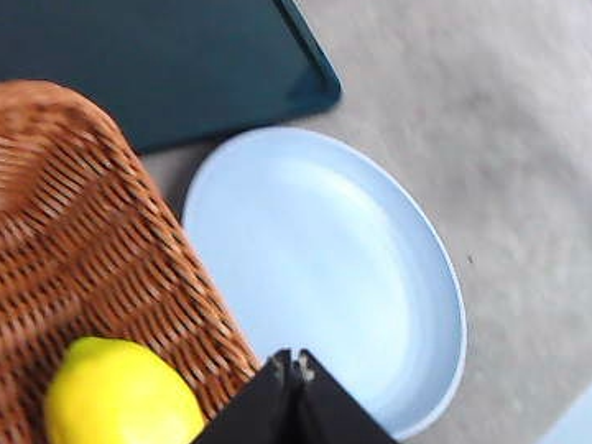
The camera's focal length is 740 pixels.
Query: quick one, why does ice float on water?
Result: Ice is less dense than liquid water, so it floats.
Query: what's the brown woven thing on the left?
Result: A wicker basket
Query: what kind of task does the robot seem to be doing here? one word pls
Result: Pick-and-place
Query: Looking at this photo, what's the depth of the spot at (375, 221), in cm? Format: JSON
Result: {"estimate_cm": 51.8}
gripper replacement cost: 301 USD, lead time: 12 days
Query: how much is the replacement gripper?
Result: 301 USD
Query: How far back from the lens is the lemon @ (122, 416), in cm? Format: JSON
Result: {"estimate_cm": 28.4}
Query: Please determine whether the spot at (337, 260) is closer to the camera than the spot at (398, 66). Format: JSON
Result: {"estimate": true}
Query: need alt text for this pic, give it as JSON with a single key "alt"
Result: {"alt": "Gripper view of a wicker basket holding a yellow lemon, next to a pale blue plate and a dark tray on a grey surface"}
